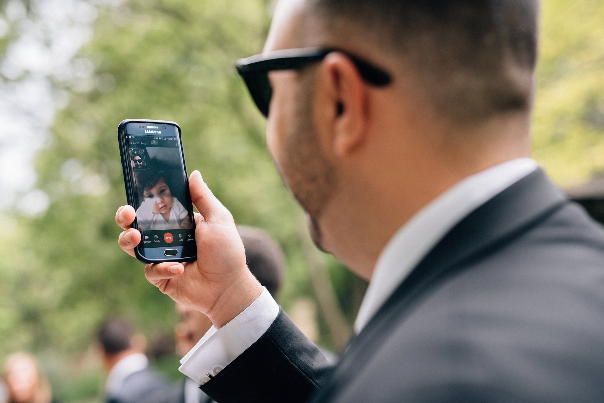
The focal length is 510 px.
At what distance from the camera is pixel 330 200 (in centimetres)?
108

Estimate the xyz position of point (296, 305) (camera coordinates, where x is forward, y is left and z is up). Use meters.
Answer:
(17.05, 0.19, -3.47)

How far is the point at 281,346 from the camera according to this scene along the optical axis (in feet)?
5.50

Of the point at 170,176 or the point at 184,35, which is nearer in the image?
the point at 170,176

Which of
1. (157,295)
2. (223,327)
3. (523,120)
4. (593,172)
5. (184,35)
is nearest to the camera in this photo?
(523,120)

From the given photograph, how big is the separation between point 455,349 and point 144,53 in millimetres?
10984

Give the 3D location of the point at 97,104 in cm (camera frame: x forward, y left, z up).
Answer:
(1070, 430, 204)

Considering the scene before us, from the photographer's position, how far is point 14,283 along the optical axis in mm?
20531

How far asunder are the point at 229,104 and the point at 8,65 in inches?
171

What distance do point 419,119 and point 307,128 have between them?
0.23 meters

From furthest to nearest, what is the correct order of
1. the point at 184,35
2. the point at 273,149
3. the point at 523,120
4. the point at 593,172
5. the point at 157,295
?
the point at 157,295
the point at 184,35
the point at 593,172
the point at 273,149
the point at 523,120

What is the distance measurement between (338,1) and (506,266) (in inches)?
23.5

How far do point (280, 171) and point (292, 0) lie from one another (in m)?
0.38

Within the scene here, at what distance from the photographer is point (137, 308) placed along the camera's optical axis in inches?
522

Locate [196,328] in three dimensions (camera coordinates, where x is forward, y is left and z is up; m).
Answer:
(3.37, 0.69, -0.84)

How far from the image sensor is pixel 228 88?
436 inches

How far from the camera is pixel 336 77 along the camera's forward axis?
1.01 metres

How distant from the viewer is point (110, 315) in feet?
39.4

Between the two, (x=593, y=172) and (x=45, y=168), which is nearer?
(x=593, y=172)

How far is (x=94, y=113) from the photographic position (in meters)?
10.7

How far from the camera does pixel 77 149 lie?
1093cm

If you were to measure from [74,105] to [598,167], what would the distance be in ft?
32.0

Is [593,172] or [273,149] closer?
[273,149]
